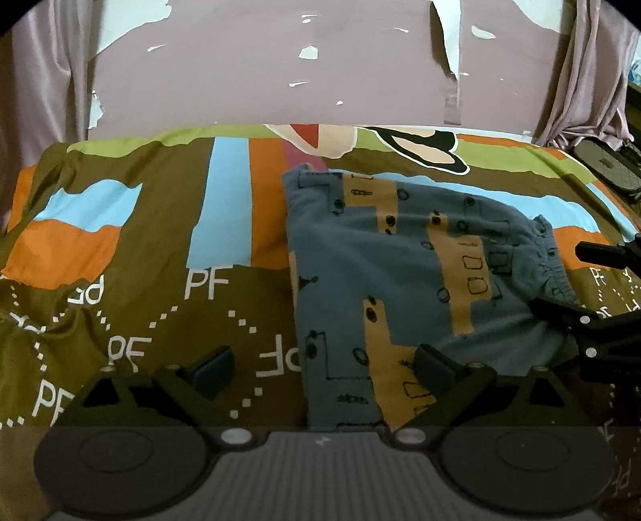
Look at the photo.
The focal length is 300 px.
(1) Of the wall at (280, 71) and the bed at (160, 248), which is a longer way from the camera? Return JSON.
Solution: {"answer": "wall"}
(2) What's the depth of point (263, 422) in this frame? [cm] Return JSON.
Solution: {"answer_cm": 12.9}
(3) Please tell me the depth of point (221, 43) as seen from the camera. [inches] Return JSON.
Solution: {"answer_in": 11.6}
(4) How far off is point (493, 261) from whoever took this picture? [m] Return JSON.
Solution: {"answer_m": 0.184}
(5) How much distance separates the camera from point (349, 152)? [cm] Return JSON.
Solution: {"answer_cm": 33.0}
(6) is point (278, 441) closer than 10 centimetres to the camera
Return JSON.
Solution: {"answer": true}
